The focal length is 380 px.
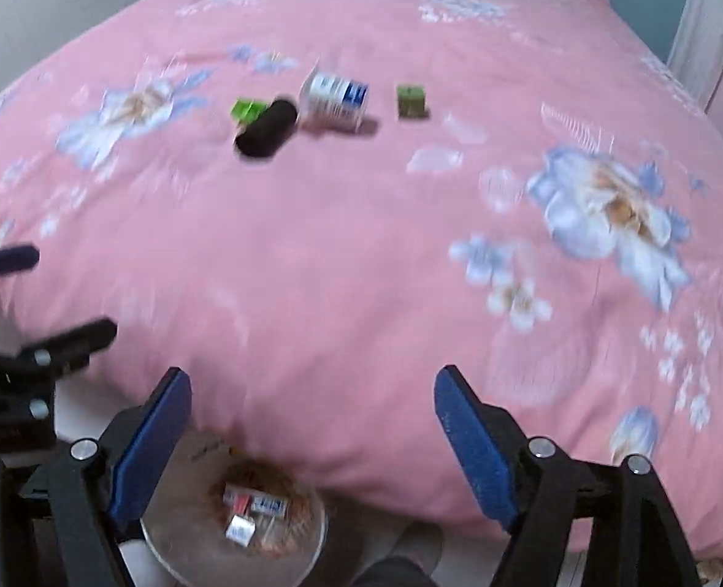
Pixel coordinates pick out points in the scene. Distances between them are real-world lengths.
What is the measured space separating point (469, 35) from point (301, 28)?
0.995ft

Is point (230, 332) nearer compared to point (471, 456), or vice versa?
point (471, 456)

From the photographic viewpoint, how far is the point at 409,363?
0.689 feet

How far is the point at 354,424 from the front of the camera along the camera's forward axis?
0.201 m

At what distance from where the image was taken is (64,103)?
43.4 cm

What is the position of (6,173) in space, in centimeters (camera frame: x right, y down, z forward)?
(-50.4, -17.1, 33.6)

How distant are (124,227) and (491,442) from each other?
30.4cm

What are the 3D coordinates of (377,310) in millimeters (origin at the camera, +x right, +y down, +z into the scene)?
(10, 10, 225)

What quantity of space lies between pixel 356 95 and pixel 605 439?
1.173ft

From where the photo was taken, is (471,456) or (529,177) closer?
(471,456)

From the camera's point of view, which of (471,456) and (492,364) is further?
(492,364)

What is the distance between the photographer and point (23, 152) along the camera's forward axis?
1.195ft

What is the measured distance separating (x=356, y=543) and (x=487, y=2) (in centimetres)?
127.3

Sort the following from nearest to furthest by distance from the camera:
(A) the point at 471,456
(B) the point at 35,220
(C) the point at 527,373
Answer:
(A) the point at 471,456
(C) the point at 527,373
(B) the point at 35,220

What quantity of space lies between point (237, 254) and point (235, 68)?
35.1 cm

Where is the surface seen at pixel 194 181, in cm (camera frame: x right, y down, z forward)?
(-15.0, -10.2, 30.8)

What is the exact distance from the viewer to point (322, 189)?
0.305 metres

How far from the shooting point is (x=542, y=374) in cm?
20.8

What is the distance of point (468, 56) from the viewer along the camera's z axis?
0.483m

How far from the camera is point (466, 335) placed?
0.218m

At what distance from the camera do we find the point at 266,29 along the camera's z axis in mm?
536

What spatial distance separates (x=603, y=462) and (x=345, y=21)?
733mm

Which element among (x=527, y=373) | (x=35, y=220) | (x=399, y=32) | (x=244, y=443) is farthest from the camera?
(x=399, y=32)
